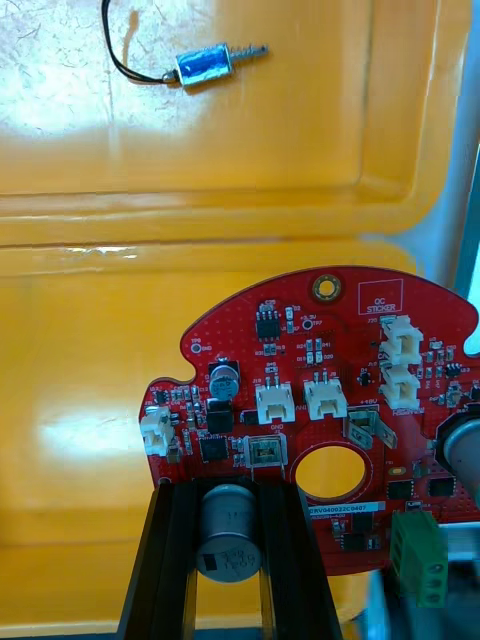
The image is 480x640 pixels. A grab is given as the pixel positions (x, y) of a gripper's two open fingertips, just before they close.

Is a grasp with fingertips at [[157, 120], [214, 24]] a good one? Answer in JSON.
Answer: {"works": false, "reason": "slips"}

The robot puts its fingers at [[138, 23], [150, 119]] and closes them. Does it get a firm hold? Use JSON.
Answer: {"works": false, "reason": "misses"}

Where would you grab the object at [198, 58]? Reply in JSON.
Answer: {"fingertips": [[197, 32], [212, 104]]}

